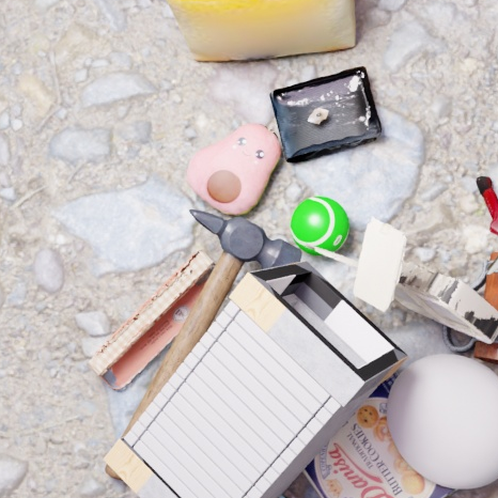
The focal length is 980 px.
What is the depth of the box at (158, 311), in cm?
109.7
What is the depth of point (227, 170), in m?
1.085
